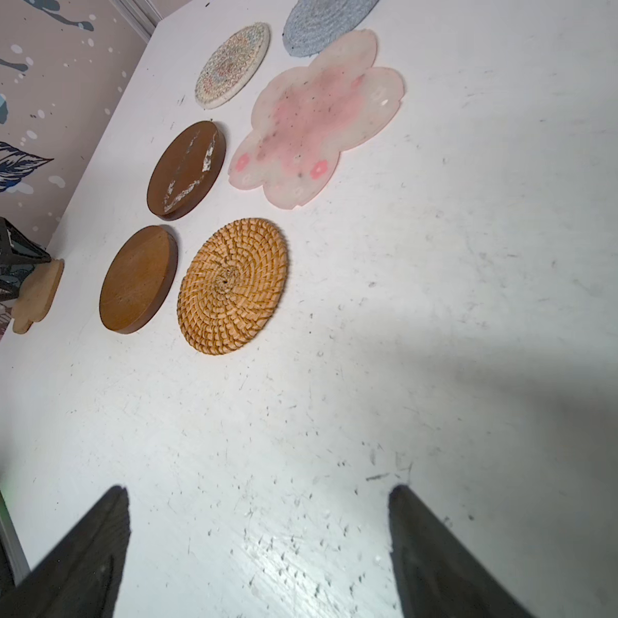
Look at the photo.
Distance from the jaw tips to the wicker coaster at x=237, y=271 along the approach axis? Answer in a sentence.
Only counting the approach direction, the wicker coaster at x=237, y=271 is forward of the fingertip plane by 18.9 cm.

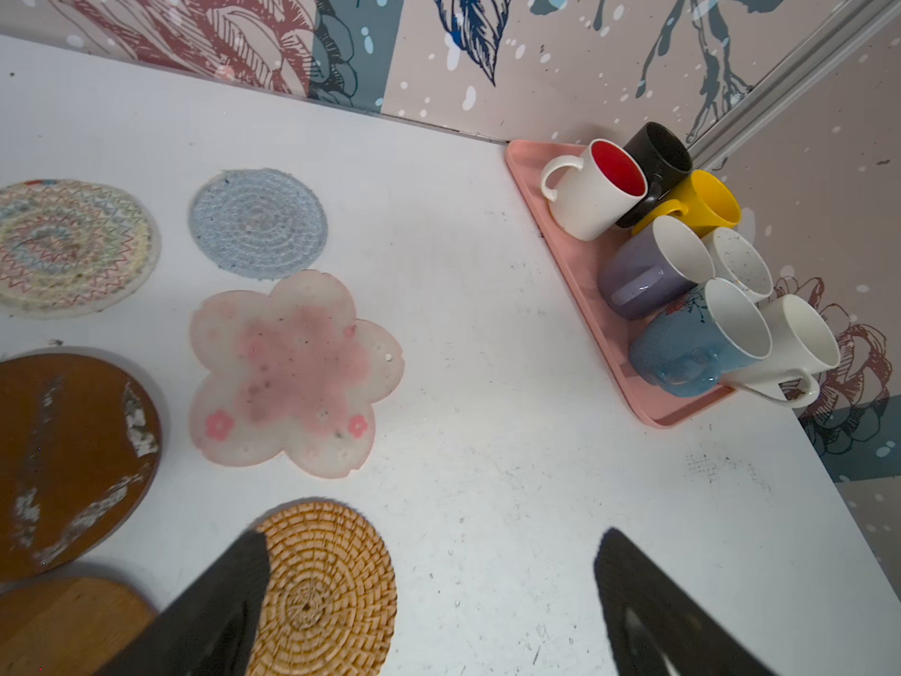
Distance from the jaw tips to the lavender mug at x=662, y=263 along the approach axis? Answer in a sentence.
Only counting the approach direction, the lavender mug at x=662, y=263 is forward of the fingertip plane by 31.0 cm.

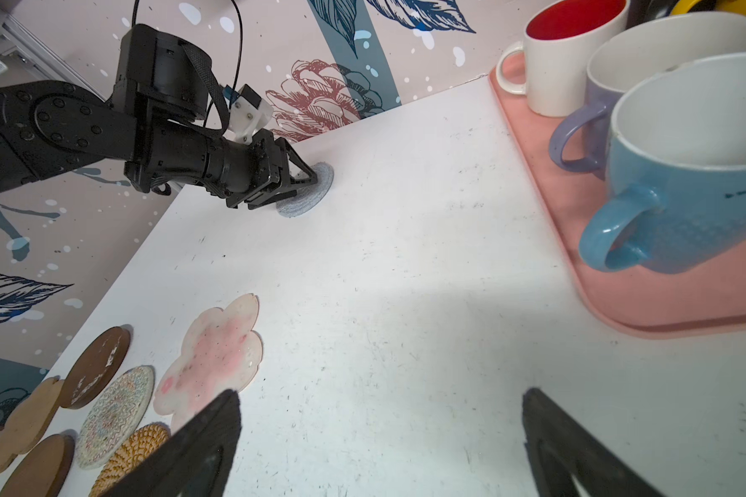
Distance from the jaw tips to the pink flower coaster at x=218, y=361 along the approach axis? Answer in a sentence.
Only counting the approach direction, the pink flower coaster at x=218, y=361 is forward of the fingertip plane by 17.5 cm.

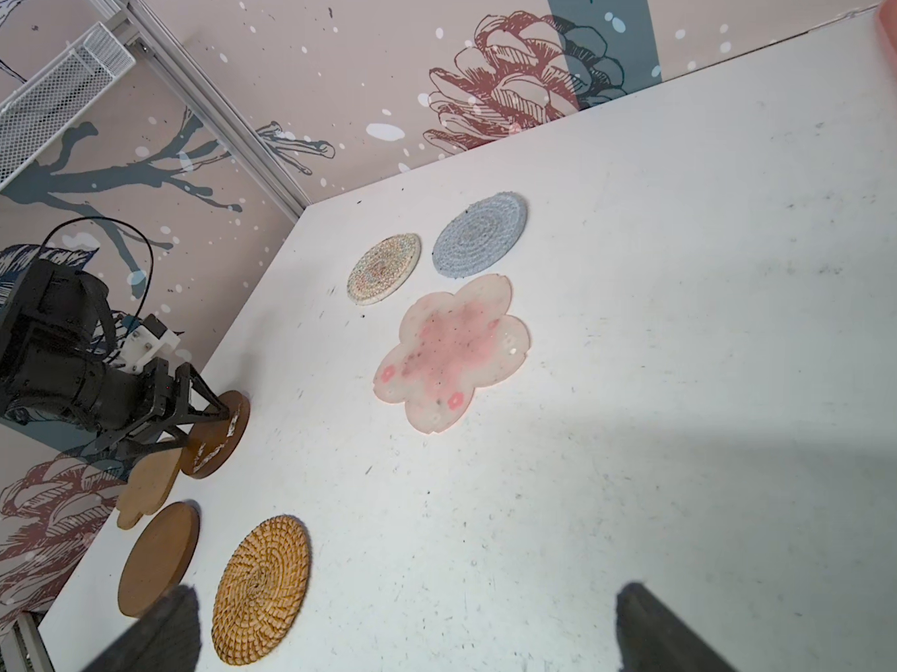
Distance from the jaw tips to the pink flower coaster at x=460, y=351 along the approach axis? Answer in a sentence.
Only counting the approach direction, the pink flower coaster is forward of the fingertip plane by 28.5 cm.

